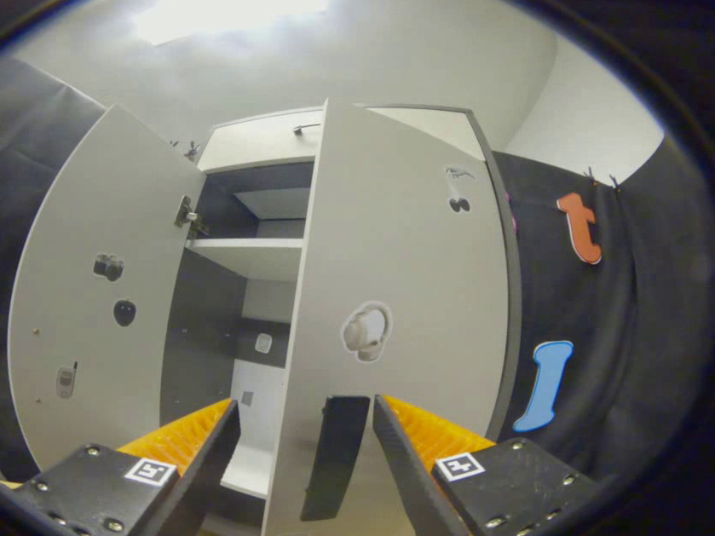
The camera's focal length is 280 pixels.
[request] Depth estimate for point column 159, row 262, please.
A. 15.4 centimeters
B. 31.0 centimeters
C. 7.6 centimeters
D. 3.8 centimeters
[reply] B.
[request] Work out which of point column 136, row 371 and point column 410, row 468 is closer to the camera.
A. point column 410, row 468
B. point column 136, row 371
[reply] A.
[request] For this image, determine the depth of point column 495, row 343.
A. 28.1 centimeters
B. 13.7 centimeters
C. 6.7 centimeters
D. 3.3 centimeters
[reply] A.
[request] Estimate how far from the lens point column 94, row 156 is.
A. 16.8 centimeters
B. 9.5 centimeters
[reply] A.
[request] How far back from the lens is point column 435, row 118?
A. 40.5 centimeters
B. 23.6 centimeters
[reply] A.
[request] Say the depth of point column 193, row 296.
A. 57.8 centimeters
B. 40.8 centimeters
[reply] B.
